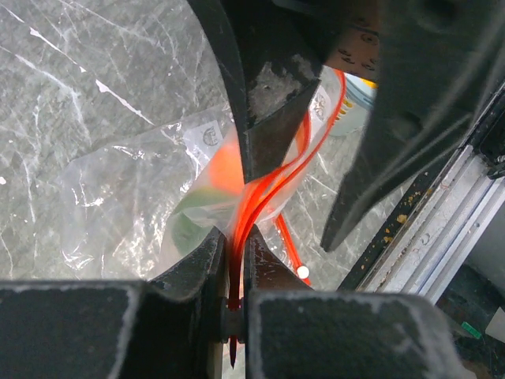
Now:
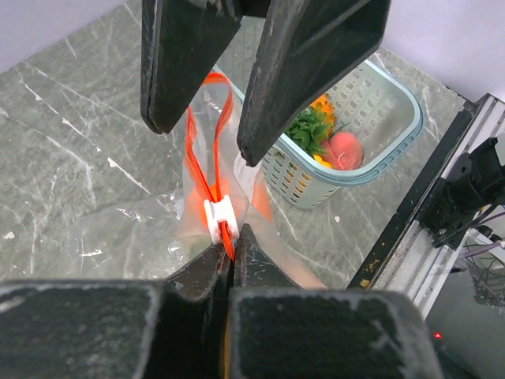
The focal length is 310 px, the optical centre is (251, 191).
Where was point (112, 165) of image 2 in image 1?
[102, 90]
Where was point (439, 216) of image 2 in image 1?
[500, 140]
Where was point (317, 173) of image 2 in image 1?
[368, 101]
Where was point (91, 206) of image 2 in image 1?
[85, 142]
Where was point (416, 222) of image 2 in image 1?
[469, 147]
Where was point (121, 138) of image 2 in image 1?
[108, 53]
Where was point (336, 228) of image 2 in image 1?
hidden
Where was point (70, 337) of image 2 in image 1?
on the gripper
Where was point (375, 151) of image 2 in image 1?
hidden
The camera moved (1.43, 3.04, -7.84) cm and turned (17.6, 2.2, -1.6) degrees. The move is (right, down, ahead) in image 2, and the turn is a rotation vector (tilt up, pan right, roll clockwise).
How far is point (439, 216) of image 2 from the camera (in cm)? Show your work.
In image 1: (500, 140)
Lens distortion: small
With the camera's turn undone = (500, 140) rotated by (-17.6, -2.2, 1.6) degrees = (481, 243)
Disparity in x = 481 − 439 = 42 px
Pixels from centre = 481 − 251 = 230 px
Depth = (focal length × move right − pixels from centre × move ahead) ÷ disparity = (310 × 1.43 − 230 × (-7.84)) ÷ 42 = (443.3 − (-1803.2)) ÷ 42 = 2246.5 ÷ 42 = 53.5 cm
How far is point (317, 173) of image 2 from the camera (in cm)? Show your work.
In image 1: (368, 101)
Lens distortion: small
With the camera's turn undone = (368, 101) rotated by (-17.6, -2.2, 1.6) degrees = (351, 202)
Disparity in x = 351 − 317 = 34 px
Pixels from centre = 351 − 251 = 100 px
Depth = (focal length × move right − pixels from centre × move ahead) ÷ disparity = (310 × 1.43 − 100 × (-7.84)) ÷ 34 = (443.3 − (-784)) ÷ 34 = 1227.3 ÷ 34 = 36.1 cm
